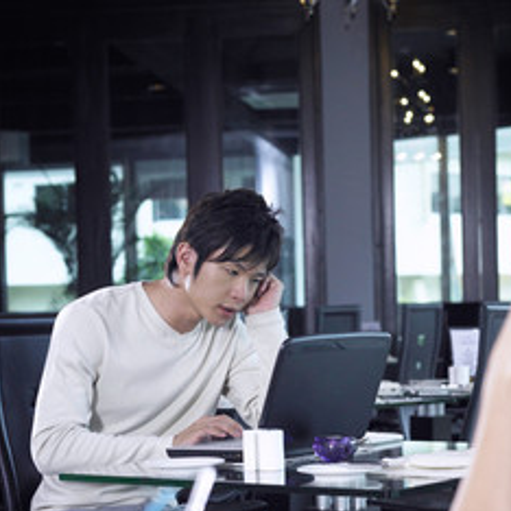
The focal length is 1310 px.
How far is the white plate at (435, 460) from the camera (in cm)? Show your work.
Edges: (407, 460), (471, 459)
Physical size ≈ 12.8 cm
Apparent size = √((471 - 407)² + (460 - 459)²) = 64 px
Depth = focal length × physical size / apparent size = 1310 × 12.8 / 64 = 262.0 cm
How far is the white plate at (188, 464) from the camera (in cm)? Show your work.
Edges: (143, 463), (222, 463)
Physical size ≈ 16.0 cm
Apparent size = 222 - 143 = 79 px
Depth = focal length × physical size / apparent size = 1310 × 16.0 / 79 = 265.3 cm
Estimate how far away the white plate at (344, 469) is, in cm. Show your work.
Edges: (296, 470), (382, 468)
Physical size ≈ 16.9 cm
Apparent size = √((382 - 296)² + (470 - 468)²) = 86 px
Depth = focal length × physical size / apparent size = 1310 × 16.9 / 86 = 257.4 cm
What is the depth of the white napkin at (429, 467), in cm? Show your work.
Edges: (382, 465), (465, 472)
Physical size ≈ 16.3 cm
Apparent size = √((465 - 382)² + (472 - 465)²) = 83 px
Depth = focal length × physical size / apparent size = 1310 × 16.3 / 83 = 257.3 cm
